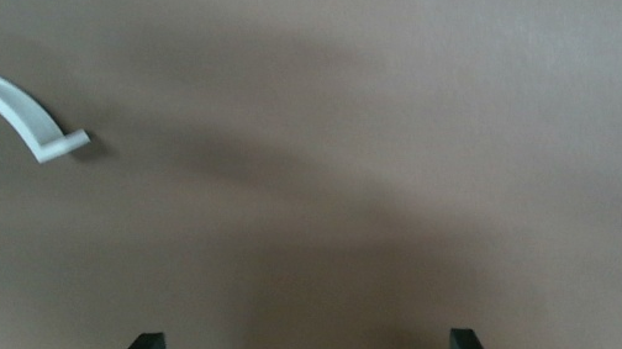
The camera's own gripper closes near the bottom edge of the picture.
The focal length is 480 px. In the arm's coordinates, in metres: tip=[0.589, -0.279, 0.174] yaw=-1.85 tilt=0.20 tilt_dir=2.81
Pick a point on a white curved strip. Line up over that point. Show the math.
White curved strip: at (47, 142)
Where the gripper would land: (328, 174)
Error right in the image ≈ -0.186 m
Error up in the image ≈ 0.030 m
Image right, in the arm's axes = (cos(yaw), sin(yaw)) = (cos(-1.85), sin(-1.85)) = (-0.276, -0.961)
Image up, in the arm's axes = (-sin(yaw), cos(yaw)) = (0.961, -0.276)
Move = error right × image right + error up × image up = -0.186 × (-0.276, -0.961) + 0.030 × (0.961, -0.276) = (0.080, 0.170) m
New position = tip + move = (0.589, -0.279) + (0.080, 0.170) = (0.669, -0.109) m
Distance to move = √(0.080² + 0.170²) = 0.188 m
Lined up to begin with (within 0.02 m)? 0.188 ≥ 0.02, so no
